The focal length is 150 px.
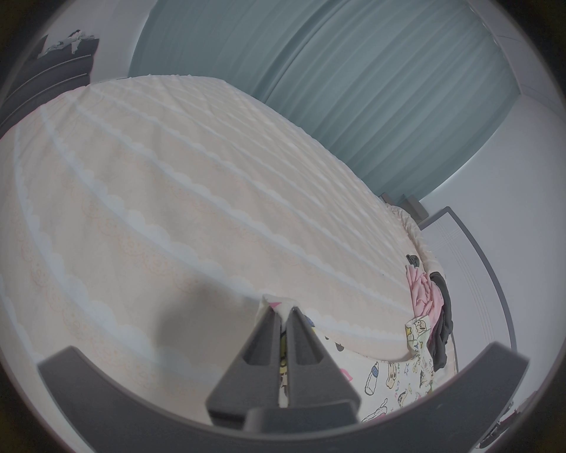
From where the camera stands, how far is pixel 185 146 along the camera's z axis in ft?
0.629

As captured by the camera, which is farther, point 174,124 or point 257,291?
point 174,124

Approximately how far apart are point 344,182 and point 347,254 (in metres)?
0.415

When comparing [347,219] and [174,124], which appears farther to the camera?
[347,219]

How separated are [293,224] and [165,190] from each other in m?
0.173

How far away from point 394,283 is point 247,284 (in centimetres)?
39.7

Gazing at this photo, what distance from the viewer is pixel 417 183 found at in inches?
46.82

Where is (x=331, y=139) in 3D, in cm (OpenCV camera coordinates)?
(38.0, -67.5, 106.4)

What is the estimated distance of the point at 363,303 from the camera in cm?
21.7

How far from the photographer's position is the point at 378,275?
305 millimetres

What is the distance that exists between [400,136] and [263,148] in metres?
1.274

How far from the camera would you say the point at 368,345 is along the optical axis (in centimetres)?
16.9

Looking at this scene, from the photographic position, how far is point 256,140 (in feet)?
1.118

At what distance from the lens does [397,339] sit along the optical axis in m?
0.213

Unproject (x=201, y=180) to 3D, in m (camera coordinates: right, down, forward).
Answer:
(-0.101, -0.058, 0.176)

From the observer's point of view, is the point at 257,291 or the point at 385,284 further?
the point at 385,284

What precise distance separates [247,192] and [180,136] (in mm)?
151

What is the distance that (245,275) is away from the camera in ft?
0.460

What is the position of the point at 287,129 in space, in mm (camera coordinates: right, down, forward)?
(23, -419, 595)

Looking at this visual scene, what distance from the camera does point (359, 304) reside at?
211 mm

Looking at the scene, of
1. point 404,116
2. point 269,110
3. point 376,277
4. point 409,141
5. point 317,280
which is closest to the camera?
point 317,280

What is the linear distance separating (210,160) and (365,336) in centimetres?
34.8

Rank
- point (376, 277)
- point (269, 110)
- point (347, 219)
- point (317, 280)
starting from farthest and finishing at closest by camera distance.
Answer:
1. point (269, 110)
2. point (347, 219)
3. point (376, 277)
4. point (317, 280)
